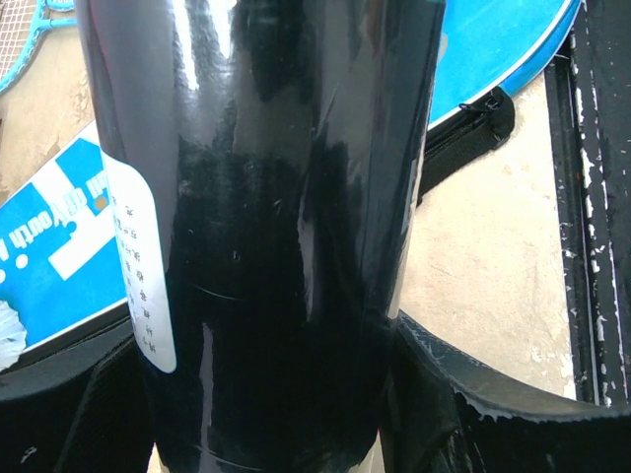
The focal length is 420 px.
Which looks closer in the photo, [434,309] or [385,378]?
[385,378]

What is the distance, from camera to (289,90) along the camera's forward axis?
0.063 meters

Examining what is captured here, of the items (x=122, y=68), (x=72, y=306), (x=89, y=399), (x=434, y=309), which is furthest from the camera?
(x=72, y=306)

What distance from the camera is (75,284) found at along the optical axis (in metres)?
0.351

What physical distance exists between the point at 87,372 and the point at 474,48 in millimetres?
295

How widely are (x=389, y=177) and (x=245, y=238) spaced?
0.028 m

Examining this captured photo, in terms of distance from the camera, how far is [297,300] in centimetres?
7.6

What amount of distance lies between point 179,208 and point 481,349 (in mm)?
239

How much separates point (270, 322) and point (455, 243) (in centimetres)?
22.4

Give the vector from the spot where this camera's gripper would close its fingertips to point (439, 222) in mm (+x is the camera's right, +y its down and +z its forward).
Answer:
(94, -36, 136)

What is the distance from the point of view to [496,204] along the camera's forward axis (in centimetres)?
27.5

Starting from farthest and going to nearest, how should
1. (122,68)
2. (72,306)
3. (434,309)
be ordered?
(72,306) → (434,309) → (122,68)

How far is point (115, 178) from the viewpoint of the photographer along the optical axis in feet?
0.246

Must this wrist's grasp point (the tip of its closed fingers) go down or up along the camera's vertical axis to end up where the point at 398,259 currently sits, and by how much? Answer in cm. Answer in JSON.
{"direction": "up", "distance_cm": 2.2}

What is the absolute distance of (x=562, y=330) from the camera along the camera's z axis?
0.816ft

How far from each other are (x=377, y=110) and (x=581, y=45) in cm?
28.1

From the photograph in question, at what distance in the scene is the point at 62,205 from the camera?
36.7 cm

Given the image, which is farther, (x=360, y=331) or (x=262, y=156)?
(x=360, y=331)

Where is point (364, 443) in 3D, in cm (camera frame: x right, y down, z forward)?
(1.2, 5.1, 10.4)

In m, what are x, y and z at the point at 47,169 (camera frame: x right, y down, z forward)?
(-0.243, -0.060, 0.375)

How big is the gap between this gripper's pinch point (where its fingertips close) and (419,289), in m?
0.153

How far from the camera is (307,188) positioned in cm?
6.9

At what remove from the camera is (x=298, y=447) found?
0.089 m

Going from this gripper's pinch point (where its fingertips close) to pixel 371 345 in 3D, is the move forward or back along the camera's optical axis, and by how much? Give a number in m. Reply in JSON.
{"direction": "back", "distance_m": 0.056}

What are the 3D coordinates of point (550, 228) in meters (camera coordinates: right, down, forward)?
(0.144, -0.005, 0.262)

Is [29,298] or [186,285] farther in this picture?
[29,298]

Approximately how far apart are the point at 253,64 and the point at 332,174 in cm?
2.1
